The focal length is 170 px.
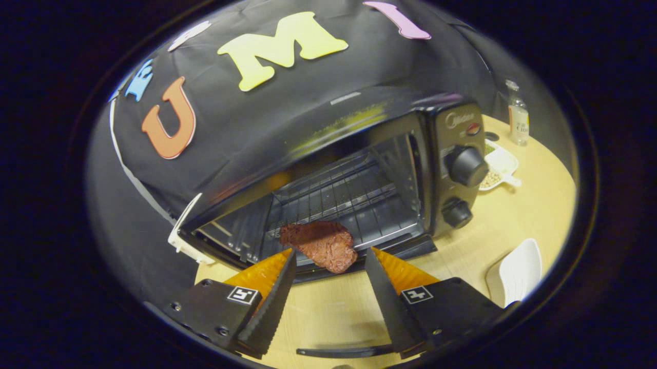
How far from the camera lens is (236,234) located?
20.0cm

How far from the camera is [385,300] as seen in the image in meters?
0.08

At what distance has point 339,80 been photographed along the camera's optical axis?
37.8 centimetres

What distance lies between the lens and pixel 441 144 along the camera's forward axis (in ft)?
0.30

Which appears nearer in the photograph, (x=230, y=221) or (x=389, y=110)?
(x=389, y=110)

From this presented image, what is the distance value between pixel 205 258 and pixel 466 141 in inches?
22.71

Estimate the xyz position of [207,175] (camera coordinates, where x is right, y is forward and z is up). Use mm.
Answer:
(-441, 451, 45)

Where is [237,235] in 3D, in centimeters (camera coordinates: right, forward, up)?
(-13.9, 20.1, -8.1)

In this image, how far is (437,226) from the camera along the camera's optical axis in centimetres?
15.9

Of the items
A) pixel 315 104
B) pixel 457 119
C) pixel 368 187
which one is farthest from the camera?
pixel 315 104

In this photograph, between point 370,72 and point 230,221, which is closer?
point 230,221

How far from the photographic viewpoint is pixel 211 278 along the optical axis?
289mm

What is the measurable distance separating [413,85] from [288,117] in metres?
0.42

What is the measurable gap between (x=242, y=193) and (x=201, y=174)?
1.734 ft

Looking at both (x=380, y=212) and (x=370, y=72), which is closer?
(x=380, y=212)

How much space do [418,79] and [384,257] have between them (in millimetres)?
598

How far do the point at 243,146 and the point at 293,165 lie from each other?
0.44 meters

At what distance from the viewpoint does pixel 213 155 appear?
42.8 centimetres

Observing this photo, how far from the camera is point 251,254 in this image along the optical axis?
205 millimetres

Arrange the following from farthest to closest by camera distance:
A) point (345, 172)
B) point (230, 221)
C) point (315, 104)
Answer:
point (315, 104) > point (345, 172) > point (230, 221)

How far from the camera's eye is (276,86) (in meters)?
0.37

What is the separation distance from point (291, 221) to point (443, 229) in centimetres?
23.7

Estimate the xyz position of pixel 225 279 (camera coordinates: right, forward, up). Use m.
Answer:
(-0.266, 0.273, -0.261)
